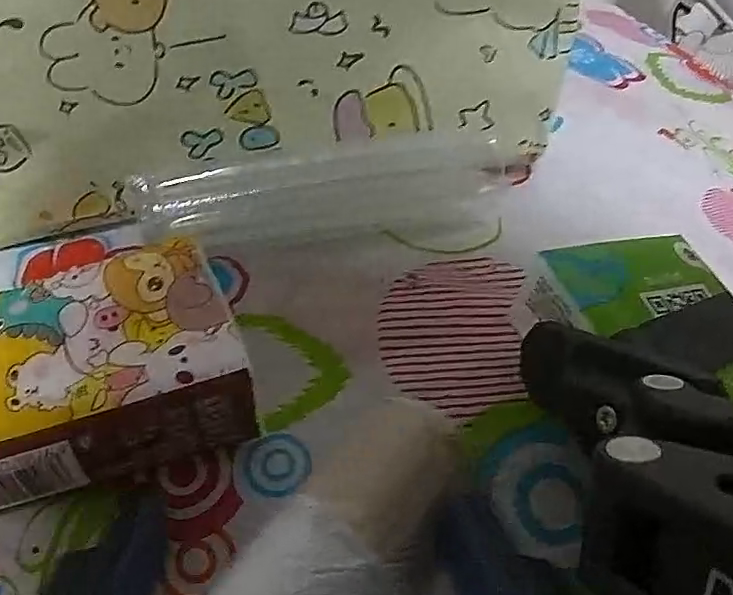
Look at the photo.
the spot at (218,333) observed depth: 5 inches
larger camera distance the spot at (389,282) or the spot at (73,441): the spot at (389,282)
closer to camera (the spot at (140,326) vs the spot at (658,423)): the spot at (658,423)
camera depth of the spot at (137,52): 5 inches
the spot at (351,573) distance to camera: 4 inches
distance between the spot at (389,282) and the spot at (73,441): 4 inches
